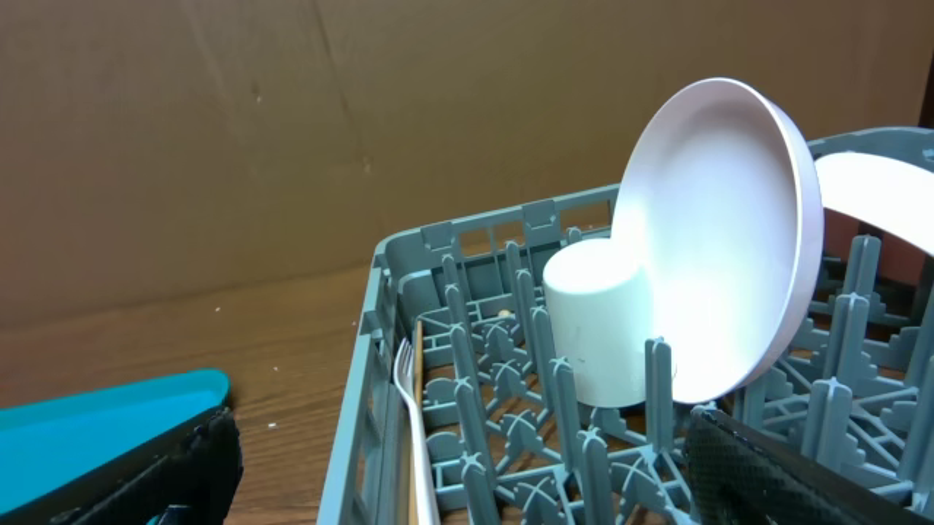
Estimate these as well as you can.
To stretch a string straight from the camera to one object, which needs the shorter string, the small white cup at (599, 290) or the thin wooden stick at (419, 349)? the small white cup
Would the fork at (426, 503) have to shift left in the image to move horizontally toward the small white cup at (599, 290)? no
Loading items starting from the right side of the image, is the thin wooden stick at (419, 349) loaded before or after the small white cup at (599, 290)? after
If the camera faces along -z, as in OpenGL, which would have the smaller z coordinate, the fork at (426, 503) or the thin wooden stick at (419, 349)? the thin wooden stick
